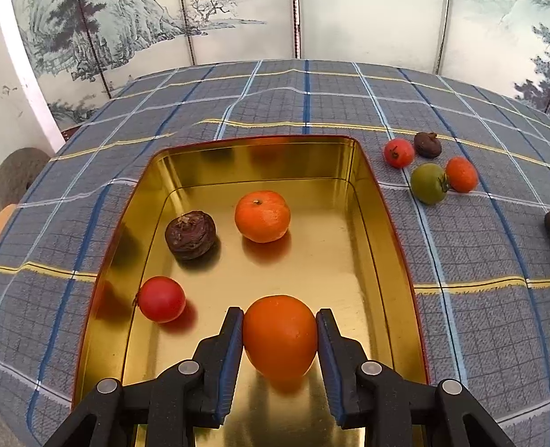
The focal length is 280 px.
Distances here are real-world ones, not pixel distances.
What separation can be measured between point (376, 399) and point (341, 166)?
0.20m

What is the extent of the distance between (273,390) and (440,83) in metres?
0.64

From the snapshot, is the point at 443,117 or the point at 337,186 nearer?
the point at 337,186

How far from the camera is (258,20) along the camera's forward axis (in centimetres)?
76.2

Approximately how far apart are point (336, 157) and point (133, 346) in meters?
0.22

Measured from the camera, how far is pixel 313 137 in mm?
216

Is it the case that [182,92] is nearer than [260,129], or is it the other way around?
[260,129]

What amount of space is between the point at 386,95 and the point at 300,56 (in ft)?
1.81

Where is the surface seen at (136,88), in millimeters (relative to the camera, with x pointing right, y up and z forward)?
(-317, 318, 523)

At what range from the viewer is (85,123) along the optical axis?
43.7 centimetres

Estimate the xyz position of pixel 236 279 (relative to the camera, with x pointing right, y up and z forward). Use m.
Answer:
(-0.028, -0.040, 0.194)

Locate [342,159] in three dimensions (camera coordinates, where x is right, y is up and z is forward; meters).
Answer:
(0.058, 0.056, 0.229)

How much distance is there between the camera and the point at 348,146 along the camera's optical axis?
217 millimetres

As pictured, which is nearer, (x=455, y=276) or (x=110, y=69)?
(x=455, y=276)

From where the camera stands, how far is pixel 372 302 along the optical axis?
17.2cm

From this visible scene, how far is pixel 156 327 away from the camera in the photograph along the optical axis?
6.67 inches

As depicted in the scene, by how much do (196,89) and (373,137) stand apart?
332 mm

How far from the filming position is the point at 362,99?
37.9 cm

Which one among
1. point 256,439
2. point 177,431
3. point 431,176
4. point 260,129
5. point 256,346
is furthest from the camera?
point 260,129

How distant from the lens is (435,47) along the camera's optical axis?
0.68 metres

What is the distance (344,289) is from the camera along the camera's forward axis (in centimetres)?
18.2

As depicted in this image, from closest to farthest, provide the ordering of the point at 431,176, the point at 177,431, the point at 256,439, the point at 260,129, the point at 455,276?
the point at 177,431, the point at 256,439, the point at 455,276, the point at 431,176, the point at 260,129

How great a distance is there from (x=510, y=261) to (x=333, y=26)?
853 millimetres
